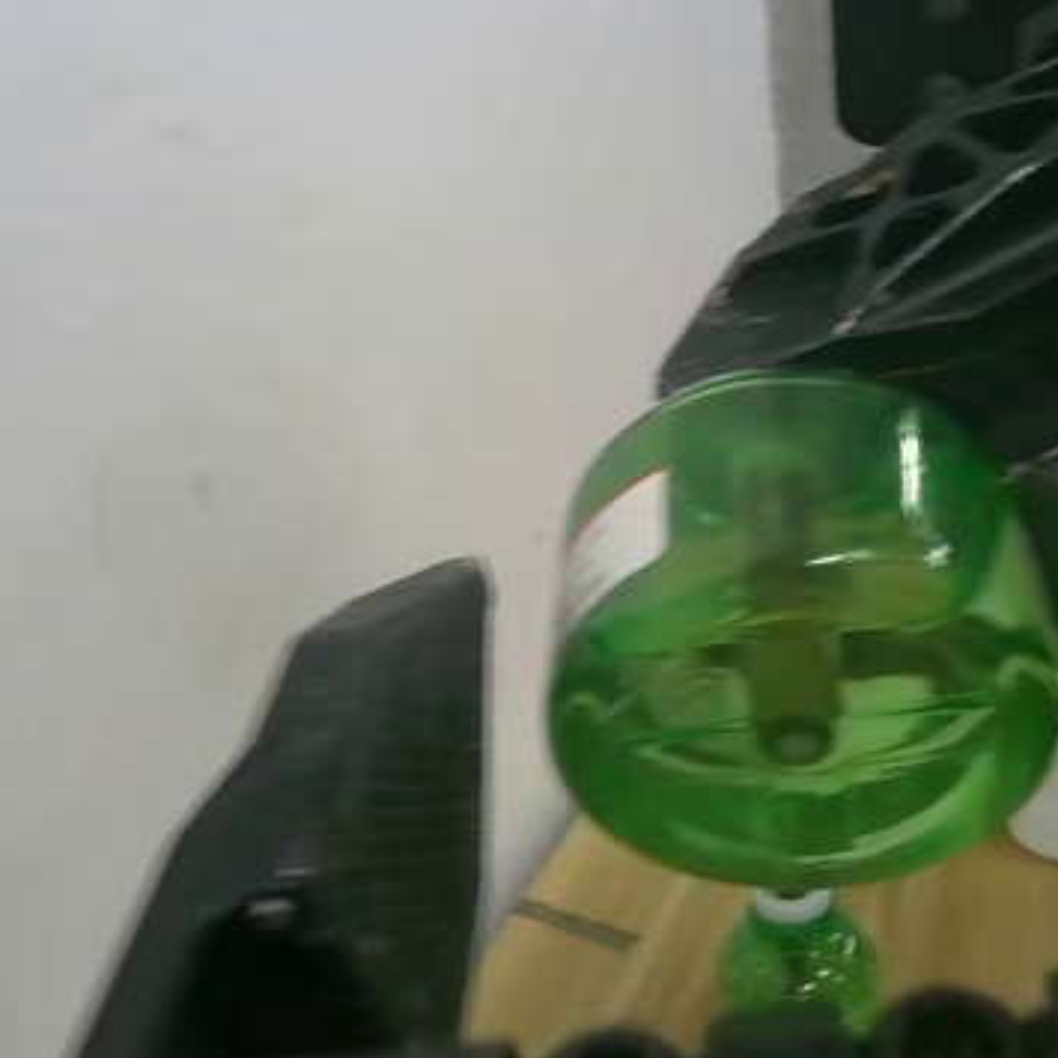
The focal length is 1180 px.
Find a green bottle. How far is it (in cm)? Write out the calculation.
Location: (803, 695)
Edge pixels: (787, 890), (840, 377)
Size in the image = sqrt((840 - 787)^2 + (890 - 377)^2) = 516 px
Physical size: about 4.8 cm
Distance = focal length * physical size / size in the image = 1180 * 4.8 / 516 = 11.0 cm
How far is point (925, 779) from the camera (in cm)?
10.5
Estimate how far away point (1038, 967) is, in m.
0.35
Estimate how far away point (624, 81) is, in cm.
46.7
